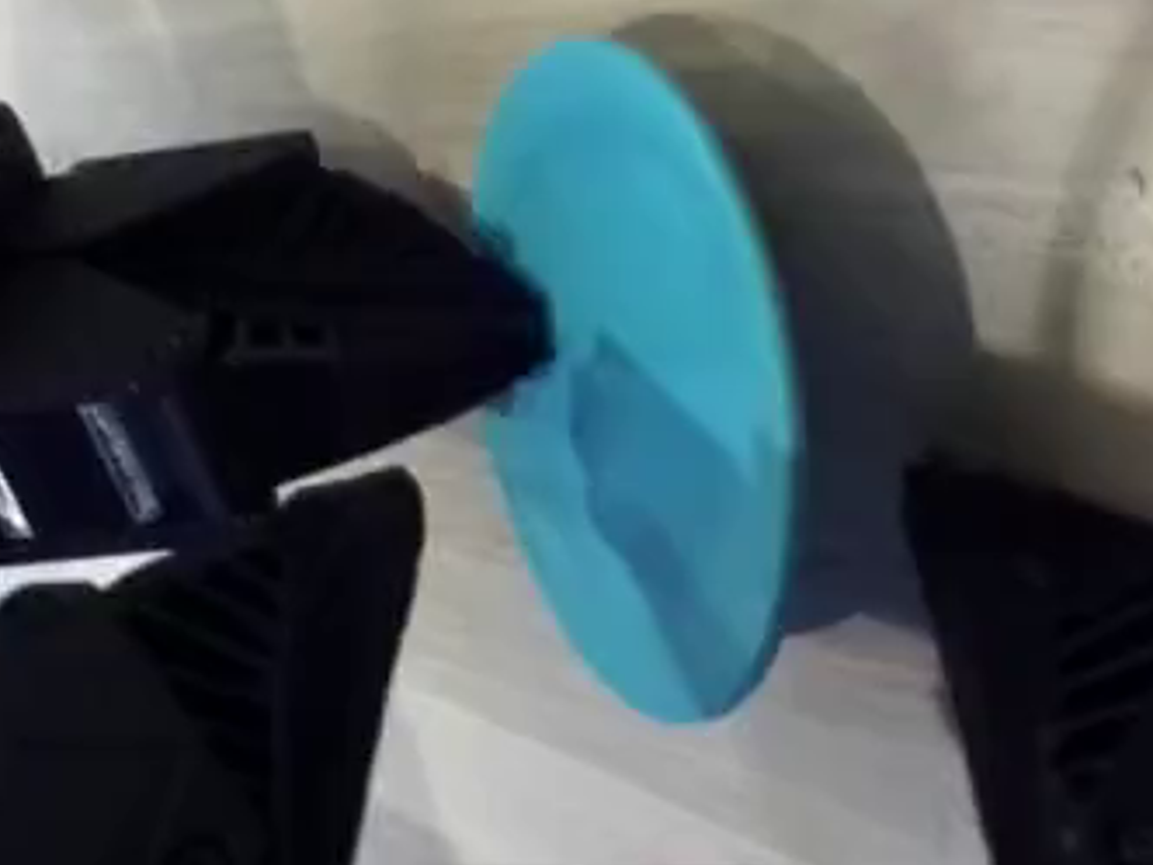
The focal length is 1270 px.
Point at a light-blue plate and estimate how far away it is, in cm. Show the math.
Pixel: (644, 439)
Endpoints: (626, 50), (657, 717)
Span in pixels = √((657 - 626)² + (717 - 50)²) = 668 px
Actual span ≈ 11.0 cm
Depth = focal length × actual span / span in pixels = 1270 × 11.0 / 668 = 20.9 cm
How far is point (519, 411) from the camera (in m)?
0.25
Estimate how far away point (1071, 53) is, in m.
0.17
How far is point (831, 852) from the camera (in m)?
0.24
